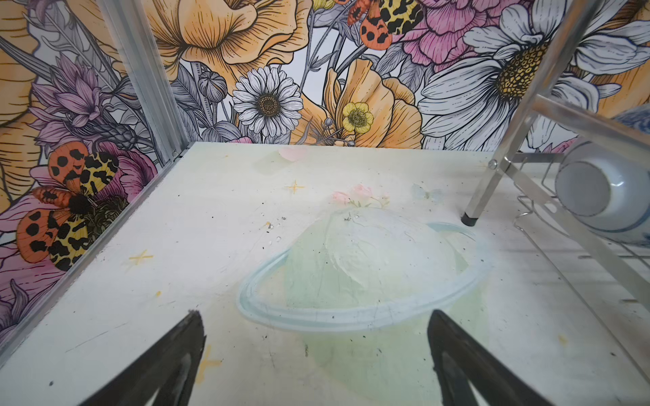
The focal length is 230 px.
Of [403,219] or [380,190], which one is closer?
[403,219]

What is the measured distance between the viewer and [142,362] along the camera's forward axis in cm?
6.6

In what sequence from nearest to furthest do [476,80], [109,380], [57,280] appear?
[109,380] < [57,280] < [476,80]

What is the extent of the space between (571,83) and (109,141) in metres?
0.743

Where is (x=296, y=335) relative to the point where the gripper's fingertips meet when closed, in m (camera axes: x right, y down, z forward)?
(-0.016, 0.059, 0.097)

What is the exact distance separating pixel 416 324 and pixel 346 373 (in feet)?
0.241

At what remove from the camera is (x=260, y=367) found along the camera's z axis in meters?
0.174

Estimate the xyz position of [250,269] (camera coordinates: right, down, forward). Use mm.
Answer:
(-69, 72, 236)

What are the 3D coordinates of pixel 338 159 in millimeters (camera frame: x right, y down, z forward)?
(38, -60, 402)

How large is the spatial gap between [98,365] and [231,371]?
0.101 meters

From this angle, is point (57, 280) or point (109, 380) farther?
point (57, 280)

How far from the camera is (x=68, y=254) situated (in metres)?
0.281

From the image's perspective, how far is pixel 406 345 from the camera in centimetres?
18.8

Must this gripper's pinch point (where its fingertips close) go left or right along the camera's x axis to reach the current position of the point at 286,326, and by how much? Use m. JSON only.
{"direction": "left", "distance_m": 0.025}

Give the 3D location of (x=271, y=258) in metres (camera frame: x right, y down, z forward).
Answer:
(-0.049, 0.064, 0.247)

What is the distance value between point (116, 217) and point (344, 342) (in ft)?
1.216

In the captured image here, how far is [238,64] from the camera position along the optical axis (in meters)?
0.387

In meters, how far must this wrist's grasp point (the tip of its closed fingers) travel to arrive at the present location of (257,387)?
0.115

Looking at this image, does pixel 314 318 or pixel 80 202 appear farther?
pixel 80 202

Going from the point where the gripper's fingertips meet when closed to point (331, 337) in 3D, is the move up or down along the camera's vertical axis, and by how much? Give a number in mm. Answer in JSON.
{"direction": "down", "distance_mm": 60}

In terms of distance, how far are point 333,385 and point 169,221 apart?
24.7cm

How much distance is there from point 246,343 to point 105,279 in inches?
6.28

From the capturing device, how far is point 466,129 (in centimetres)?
43.7

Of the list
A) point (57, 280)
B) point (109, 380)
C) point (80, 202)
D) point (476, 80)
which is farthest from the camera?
point (476, 80)

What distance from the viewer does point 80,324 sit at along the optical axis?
194 millimetres

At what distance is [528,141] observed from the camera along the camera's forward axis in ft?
1.488

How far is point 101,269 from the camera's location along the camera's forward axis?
23.2 cm
